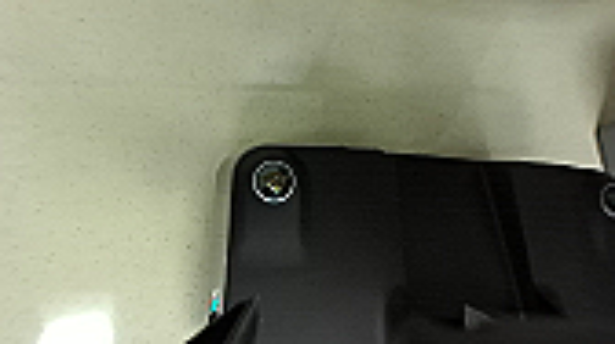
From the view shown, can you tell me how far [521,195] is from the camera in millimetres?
494

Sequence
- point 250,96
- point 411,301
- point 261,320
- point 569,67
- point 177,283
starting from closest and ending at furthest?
point 261,320 < point 411,301 < point 177,283 < point 250,96 < point 569,67

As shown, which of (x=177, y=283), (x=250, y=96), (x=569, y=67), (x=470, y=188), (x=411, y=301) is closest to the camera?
(x=411, y=301)

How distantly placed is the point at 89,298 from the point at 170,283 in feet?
0.46

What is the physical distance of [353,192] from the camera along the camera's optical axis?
44.2cm

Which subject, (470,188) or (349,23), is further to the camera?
(349,23)

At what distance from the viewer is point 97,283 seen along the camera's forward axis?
61.4 centimetres

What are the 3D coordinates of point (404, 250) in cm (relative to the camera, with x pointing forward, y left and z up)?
(46.1, -13.5, -11.0)

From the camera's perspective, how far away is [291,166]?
0.43 m

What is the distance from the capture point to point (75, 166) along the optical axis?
0.64m

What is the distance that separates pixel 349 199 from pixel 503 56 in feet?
2.53

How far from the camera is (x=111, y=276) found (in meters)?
0.62

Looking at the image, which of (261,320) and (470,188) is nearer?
(261,320)

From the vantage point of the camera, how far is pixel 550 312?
1.469 feet

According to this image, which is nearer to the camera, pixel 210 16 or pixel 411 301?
pixel 411 301

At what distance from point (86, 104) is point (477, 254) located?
29.95 inches

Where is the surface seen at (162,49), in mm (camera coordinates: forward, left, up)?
(713, 310, 264)

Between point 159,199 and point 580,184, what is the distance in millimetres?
737

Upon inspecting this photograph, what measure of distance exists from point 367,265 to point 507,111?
71.5cm

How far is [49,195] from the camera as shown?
0.63 m

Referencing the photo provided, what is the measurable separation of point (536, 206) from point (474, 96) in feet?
1.52

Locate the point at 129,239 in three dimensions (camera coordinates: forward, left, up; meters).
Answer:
(0.638, 0.341, -0.130)

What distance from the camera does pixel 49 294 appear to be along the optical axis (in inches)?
23.52
